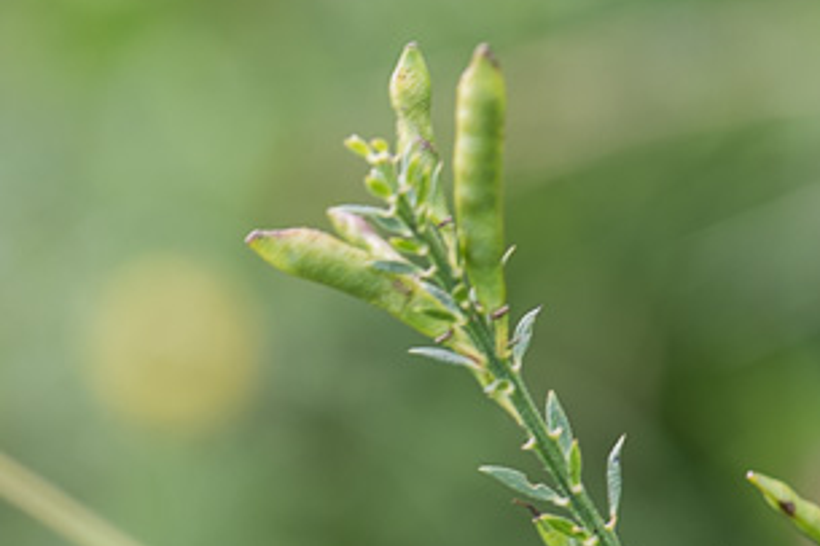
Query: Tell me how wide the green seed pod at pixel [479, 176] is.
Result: 4 millimetres
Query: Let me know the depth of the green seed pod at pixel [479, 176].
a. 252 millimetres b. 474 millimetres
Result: a
